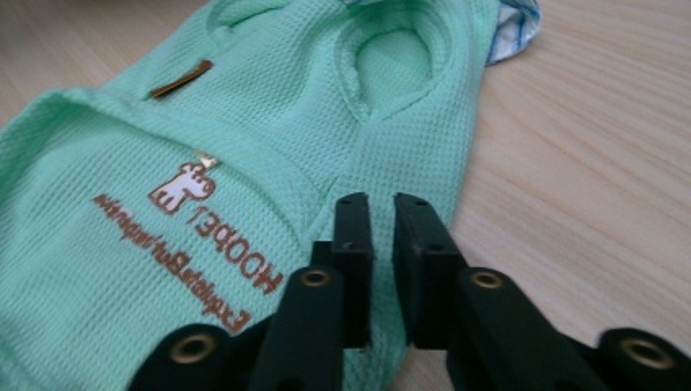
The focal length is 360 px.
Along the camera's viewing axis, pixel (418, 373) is 0.09 m out.
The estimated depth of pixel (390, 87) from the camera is 0.16 m.
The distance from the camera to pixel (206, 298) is 0.09 m.
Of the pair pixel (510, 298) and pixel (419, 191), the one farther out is pixel (419, 191).
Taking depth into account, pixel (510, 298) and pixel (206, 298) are 0.07 m apart.
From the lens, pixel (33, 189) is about 0.13 m away.
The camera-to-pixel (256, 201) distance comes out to 0.11 m.
